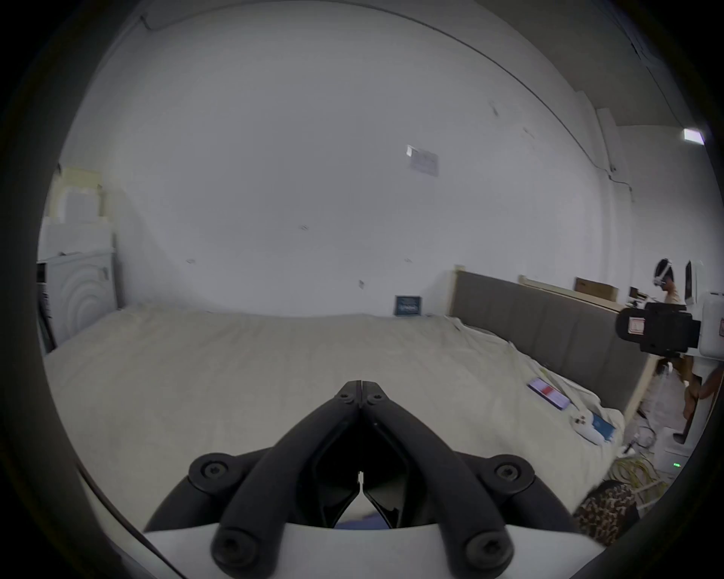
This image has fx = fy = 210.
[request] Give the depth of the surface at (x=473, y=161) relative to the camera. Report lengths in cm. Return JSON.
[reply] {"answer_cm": 122.7}
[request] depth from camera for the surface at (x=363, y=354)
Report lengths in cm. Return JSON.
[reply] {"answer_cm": 74.5}
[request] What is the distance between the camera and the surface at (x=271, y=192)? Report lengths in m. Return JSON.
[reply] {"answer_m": 0.981}
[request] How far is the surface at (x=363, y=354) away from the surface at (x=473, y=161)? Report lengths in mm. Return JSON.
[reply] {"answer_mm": 1490}
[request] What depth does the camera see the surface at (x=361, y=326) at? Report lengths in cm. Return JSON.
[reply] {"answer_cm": 102.2}
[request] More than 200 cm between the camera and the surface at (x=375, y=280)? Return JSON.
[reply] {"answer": false}
